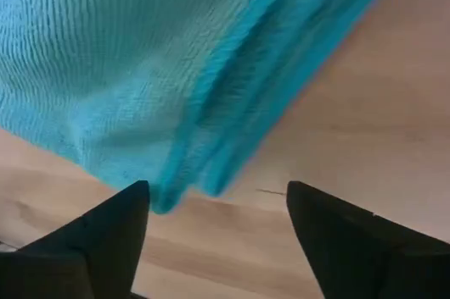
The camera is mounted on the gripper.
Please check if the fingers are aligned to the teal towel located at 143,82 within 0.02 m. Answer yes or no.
no
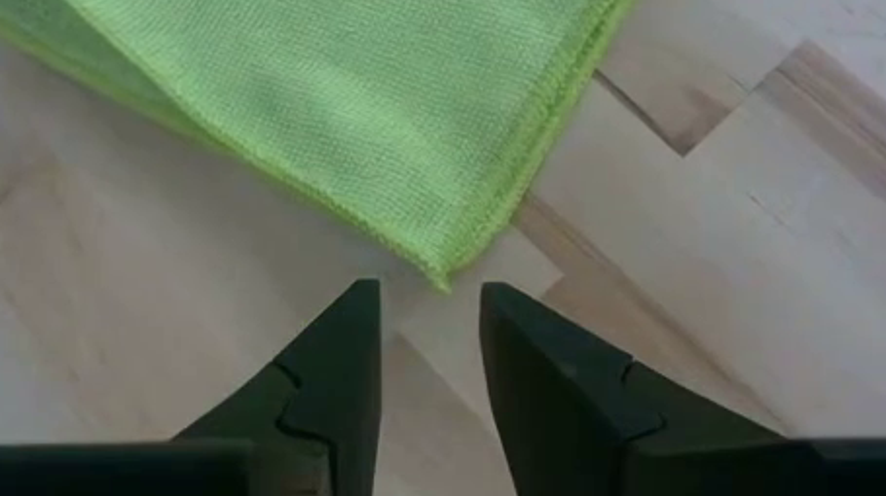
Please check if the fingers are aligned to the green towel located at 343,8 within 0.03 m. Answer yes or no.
no
